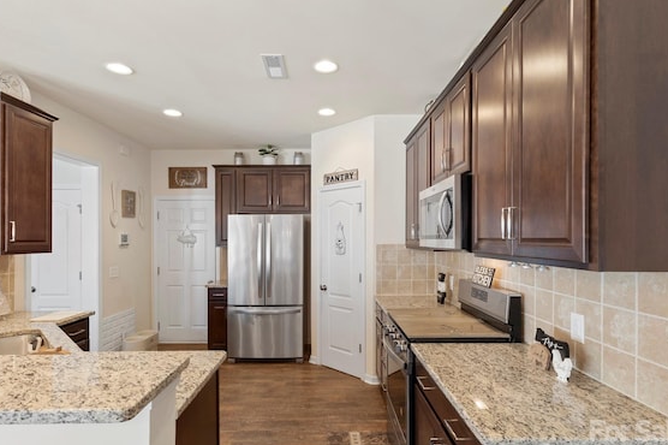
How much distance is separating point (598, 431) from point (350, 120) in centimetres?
361

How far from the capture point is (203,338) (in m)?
5.53

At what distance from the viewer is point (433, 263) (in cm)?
391

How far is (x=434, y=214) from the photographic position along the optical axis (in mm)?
2477

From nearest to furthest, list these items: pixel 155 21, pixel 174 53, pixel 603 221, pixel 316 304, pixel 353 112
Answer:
pixel 603 221, pixel 155 21, pixel 174 53, pixel 353 112, pixel 316 304

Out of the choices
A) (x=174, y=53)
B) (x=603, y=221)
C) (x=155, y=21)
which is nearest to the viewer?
(x=603, y=221)

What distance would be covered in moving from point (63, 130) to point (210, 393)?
10.7 feet

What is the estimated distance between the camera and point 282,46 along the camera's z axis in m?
2.58

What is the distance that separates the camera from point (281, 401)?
3.57 m

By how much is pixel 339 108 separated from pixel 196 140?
2202 mm

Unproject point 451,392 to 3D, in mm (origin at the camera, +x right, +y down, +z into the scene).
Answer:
(416, 604, 1396)

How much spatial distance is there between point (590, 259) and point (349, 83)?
248cm

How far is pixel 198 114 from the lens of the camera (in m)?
4.04

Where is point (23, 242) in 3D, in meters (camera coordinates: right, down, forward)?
(-2.22, 0.14, 2.81)

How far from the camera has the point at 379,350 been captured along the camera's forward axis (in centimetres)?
368

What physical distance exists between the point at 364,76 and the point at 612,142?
2214mm

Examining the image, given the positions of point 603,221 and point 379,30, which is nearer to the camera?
point 603,221

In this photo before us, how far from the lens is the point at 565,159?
1227mm

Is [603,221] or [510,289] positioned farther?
[510,289]

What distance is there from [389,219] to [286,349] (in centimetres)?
201

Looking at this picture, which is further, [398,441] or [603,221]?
[398,441]

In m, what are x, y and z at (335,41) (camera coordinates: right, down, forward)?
(0.01, -1.13, 2.52)

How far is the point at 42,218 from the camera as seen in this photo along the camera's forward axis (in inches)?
118
